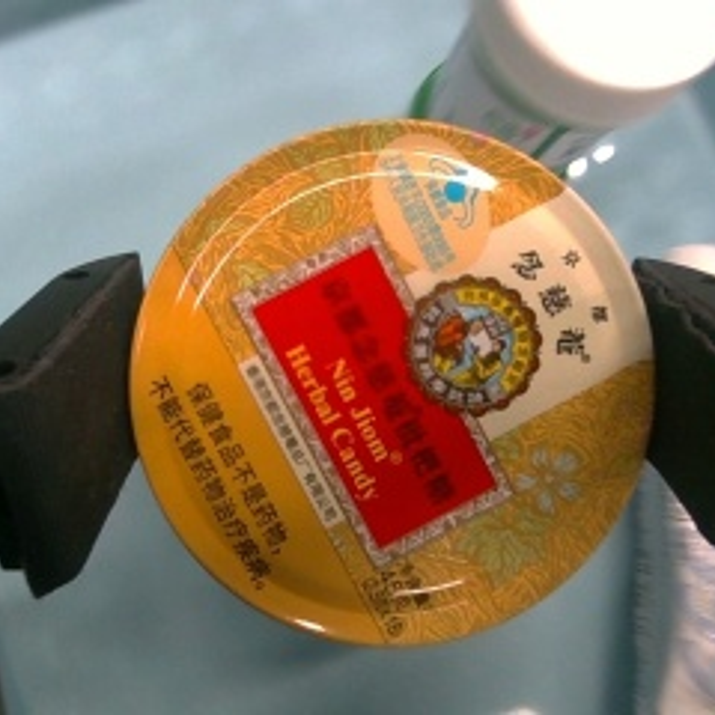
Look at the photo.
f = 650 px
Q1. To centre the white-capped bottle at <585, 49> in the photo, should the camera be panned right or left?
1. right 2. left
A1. 1. right

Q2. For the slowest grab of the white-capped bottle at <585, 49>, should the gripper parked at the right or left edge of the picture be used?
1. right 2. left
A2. 2. left

